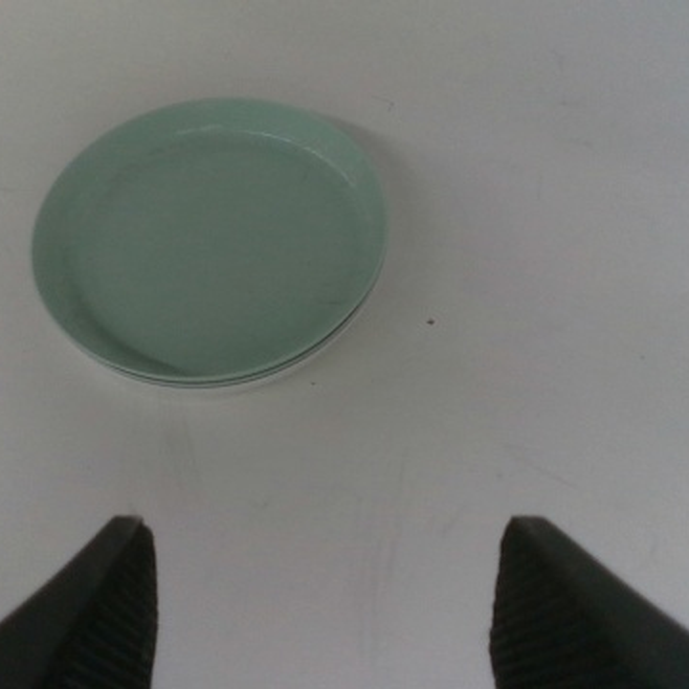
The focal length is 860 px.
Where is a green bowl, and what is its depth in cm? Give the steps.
Pixel: (213, 234)
Endpoints: (33, 243), (385, 243)
Size in pixels = 385 − 33 = 352 px
Actual size ≈ 18.5 cm
Depth = focal length × actual size ÷ size in pixels = 860 × 18.5 ÷ 352 = 45.2 cm
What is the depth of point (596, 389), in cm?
40.4
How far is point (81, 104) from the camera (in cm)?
54.4
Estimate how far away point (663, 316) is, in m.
0.420
